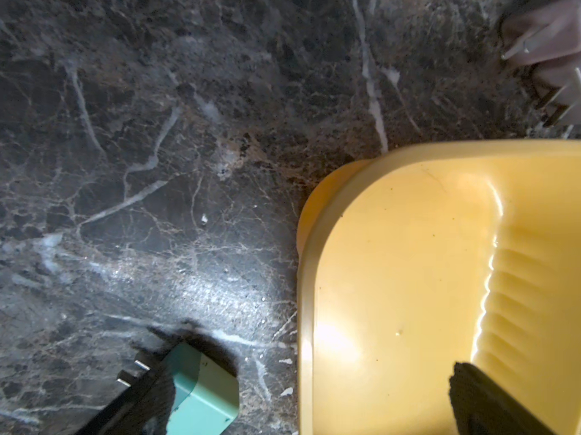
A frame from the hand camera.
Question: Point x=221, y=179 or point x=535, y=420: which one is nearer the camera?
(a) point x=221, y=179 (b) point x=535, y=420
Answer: b

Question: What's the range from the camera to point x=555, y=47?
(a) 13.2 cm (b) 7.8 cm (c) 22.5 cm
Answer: a

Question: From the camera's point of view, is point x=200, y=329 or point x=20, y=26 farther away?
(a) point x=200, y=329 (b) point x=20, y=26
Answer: a

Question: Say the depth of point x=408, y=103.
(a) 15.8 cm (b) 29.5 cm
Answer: a

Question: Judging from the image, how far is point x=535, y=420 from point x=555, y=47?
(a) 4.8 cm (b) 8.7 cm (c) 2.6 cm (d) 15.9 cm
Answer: d

